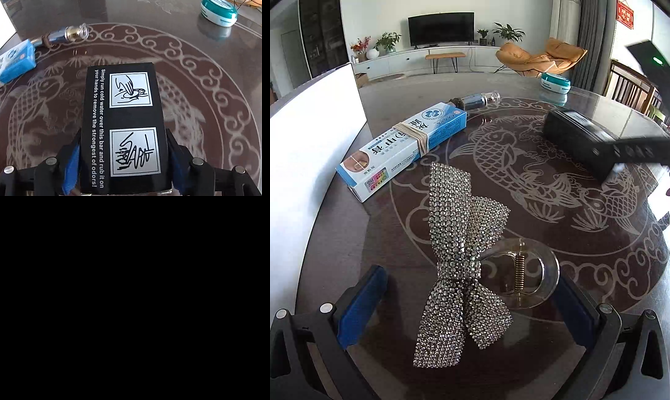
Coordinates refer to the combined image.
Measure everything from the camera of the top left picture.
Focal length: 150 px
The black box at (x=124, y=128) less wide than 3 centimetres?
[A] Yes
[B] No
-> B
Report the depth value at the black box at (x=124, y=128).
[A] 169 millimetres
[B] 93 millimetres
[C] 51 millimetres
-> B
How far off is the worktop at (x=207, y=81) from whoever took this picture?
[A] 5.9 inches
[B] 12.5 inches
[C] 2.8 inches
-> A
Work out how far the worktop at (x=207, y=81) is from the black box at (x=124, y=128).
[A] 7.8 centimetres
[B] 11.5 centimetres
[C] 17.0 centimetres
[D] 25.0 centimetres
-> B
